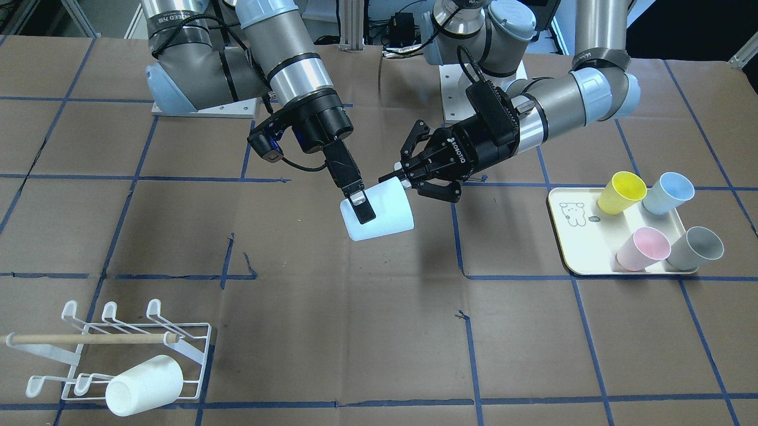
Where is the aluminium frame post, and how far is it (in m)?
(351, 11), 1.085 m
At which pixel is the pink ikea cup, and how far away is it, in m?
(646, 247), 0.880 m
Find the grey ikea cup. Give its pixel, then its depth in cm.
(693, 249), 85.5 cm
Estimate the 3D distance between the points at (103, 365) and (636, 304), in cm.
104.1
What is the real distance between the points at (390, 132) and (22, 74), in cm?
99.1
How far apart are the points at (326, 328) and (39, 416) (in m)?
0.498
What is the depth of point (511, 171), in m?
1.010
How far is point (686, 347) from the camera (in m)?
0.816
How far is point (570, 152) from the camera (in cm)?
104.7
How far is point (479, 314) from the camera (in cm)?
83.1
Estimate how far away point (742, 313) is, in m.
0.857
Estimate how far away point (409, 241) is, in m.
0.903
